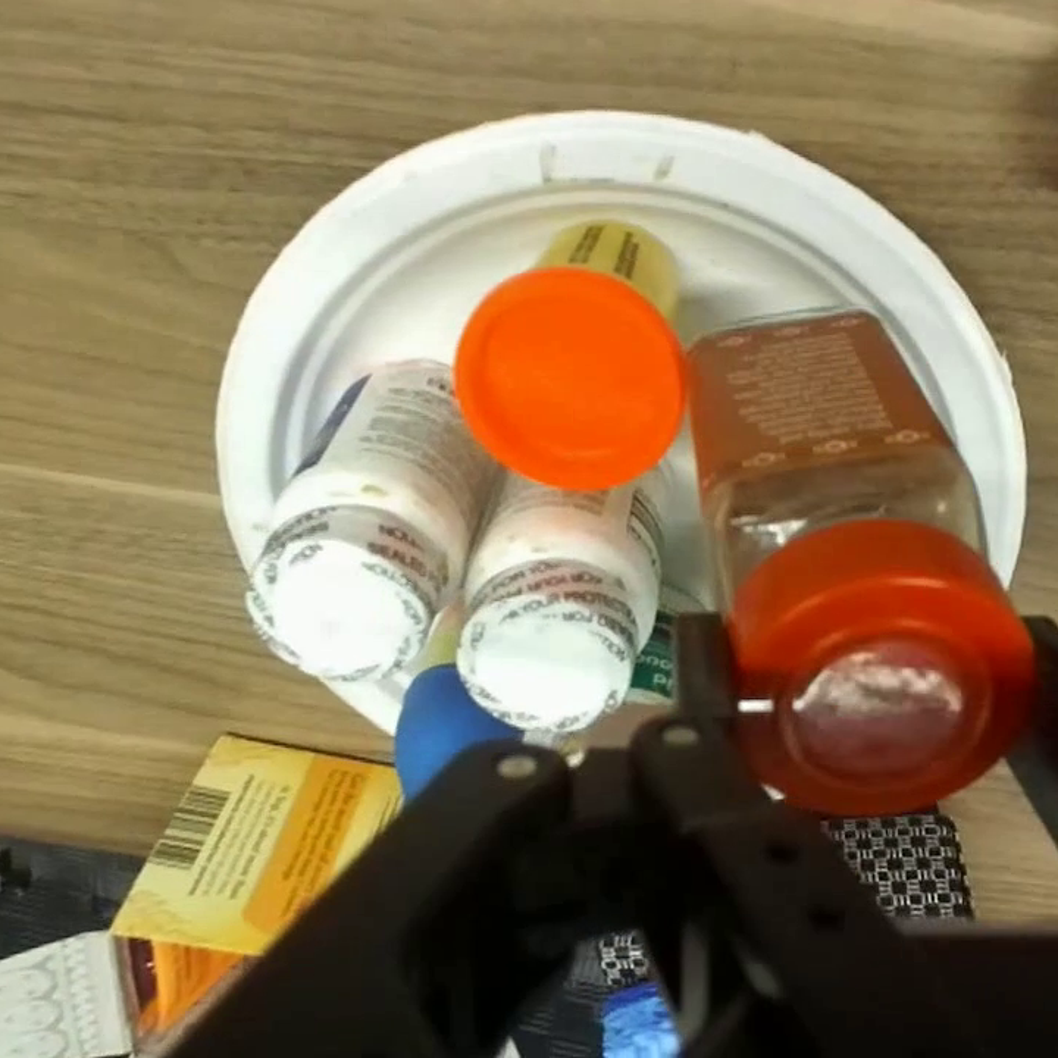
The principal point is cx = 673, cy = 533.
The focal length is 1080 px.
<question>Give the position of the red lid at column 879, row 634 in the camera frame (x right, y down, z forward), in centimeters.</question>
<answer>(2.7, 1.3, 14.2)</answer>
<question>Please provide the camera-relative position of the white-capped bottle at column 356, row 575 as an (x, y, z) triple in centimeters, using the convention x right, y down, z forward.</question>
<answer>(-6.6, 0.8, 22.5)</answer>
